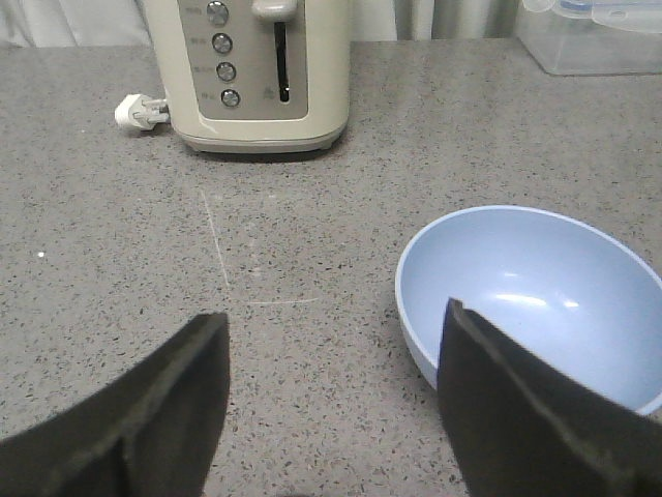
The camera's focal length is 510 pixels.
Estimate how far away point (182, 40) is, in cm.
35.1
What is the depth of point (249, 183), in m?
0.40
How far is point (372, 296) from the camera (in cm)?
31.8
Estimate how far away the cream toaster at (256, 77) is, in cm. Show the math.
Physical span ≈ 14.0 cm
Edge pixels: (161, 77), (349, 77)
Span in pixels = 349 − 161 = 188 px
Depth = focal length × physical span / span in pixels = 510 × 14.0 / 188 = 38.0 cm
